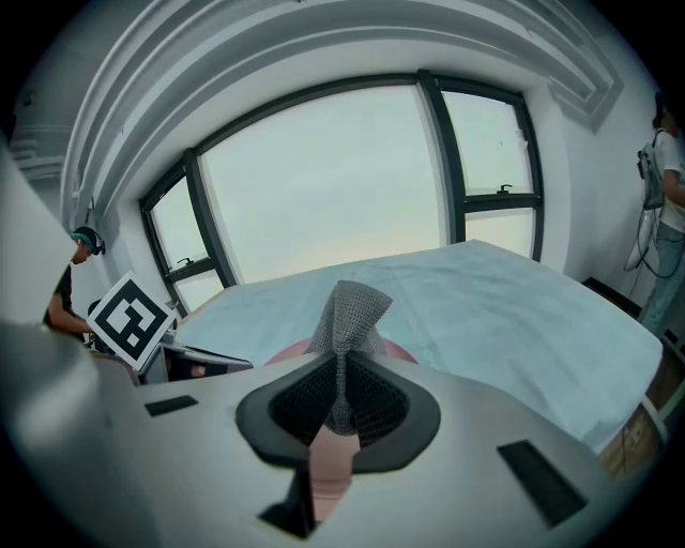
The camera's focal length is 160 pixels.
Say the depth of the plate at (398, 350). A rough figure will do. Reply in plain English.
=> The plate at (398, 350) sits 8 inches from the camera.
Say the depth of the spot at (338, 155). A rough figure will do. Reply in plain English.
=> The spot at (338, 155) sits 33 inches from the camera.
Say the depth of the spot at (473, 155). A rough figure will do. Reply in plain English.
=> The spot at (473, 155) sits 29 inches from the camera.
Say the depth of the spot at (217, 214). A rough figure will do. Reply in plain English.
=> The spot at (217, 214) sits 41 inches from the camera.
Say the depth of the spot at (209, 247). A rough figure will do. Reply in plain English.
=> The spot at (209, 247) sits 41 inches from the camera.
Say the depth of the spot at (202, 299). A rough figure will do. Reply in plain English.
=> The spot at (202, 299) sits 51 inches from the camera.
